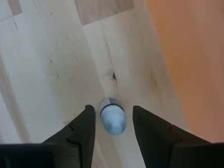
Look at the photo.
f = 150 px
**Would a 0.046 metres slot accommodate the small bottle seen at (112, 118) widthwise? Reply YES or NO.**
YES

